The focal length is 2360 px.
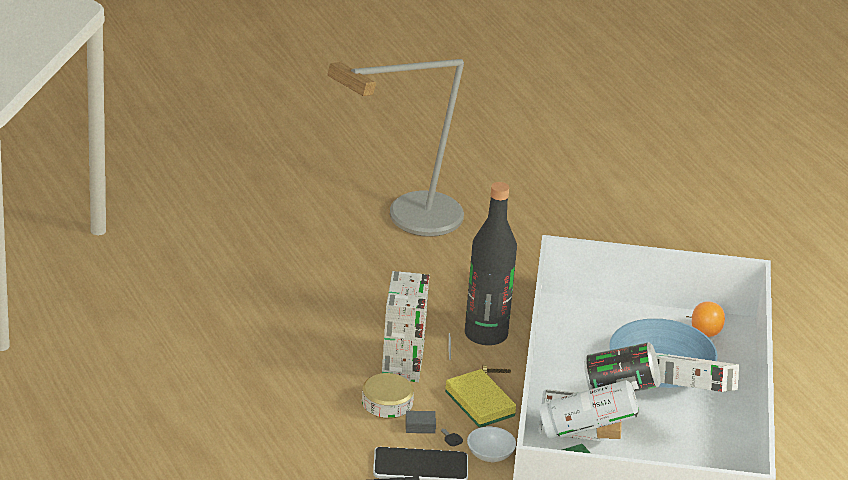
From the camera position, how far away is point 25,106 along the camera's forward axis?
4.612 meters

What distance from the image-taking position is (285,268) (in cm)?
421.0

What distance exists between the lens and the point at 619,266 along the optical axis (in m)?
4.144

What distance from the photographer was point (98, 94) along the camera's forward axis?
13.439 feet

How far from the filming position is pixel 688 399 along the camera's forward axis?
12.995ft

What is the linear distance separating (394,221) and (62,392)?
767 mm

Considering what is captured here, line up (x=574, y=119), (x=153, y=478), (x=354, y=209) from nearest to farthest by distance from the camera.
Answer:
(x=153, y=478), (x=354, y=209), (x=574, y=119)

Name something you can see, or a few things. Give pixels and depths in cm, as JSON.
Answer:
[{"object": "box", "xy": [405, 324], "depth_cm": 389.3}, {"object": "bowl", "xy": [491, 443], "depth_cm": 382.8}]

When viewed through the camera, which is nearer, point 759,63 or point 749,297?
point 749,297

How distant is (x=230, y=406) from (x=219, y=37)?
123.3 cm

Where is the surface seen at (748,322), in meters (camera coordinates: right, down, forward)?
(0.573, 0.146, 4.156)

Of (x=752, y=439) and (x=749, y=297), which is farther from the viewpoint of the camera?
(x=749, y=297)

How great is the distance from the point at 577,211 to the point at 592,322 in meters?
0.357

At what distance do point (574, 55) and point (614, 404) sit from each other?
1360 millimetres

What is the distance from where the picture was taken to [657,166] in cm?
457.4

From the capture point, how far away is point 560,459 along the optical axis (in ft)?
11.947

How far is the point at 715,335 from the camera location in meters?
4.118

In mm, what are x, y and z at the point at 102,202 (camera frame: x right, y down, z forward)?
(-577, -67, 4225)
